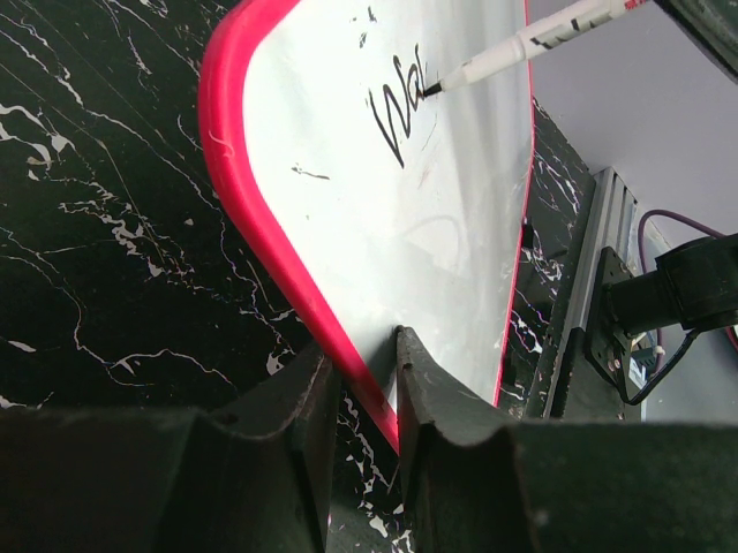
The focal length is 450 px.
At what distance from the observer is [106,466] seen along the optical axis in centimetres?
3.2

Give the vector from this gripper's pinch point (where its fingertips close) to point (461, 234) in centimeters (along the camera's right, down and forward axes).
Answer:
(4.7, -4.2, 7.4)

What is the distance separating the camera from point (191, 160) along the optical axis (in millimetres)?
276

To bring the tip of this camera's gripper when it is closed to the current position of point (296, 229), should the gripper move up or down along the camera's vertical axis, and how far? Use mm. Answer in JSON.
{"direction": "up", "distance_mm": 30}

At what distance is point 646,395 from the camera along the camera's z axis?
0.503 m

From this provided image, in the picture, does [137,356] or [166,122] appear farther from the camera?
[166,122]

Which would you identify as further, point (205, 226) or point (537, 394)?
point (537, 394)

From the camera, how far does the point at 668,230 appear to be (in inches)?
29.71

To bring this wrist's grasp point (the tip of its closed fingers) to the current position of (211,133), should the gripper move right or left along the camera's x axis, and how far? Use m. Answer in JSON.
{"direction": "left", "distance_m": 0.024}

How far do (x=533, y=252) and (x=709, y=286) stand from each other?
164mm

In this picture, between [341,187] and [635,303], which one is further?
[635,303]

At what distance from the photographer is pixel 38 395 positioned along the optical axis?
19.0 cm

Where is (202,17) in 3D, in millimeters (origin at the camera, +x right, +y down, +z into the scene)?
(-122, -191, 323)

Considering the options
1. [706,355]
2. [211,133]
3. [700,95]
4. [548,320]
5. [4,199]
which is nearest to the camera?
[211,133]

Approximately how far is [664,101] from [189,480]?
79.4 centimetres

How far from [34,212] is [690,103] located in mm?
772

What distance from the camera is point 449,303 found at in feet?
0.688

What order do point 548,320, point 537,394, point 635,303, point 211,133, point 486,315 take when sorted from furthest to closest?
point 635,303, point 548,320, point 537,394, point 486,315, point 211,133

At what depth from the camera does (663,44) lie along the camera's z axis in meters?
0.598

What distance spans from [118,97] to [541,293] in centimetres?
40.1

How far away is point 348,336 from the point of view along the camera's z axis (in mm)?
119

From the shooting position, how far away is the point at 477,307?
269 mm

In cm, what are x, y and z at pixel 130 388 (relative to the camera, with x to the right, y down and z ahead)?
(-11.4, 5.1, 21.2)

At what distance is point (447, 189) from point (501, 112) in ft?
0.416

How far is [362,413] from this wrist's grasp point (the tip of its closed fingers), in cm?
14.9

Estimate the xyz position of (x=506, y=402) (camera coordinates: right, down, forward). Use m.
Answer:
(0.112, 0.101, 0.370)

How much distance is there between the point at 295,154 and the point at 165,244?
7.15 inches
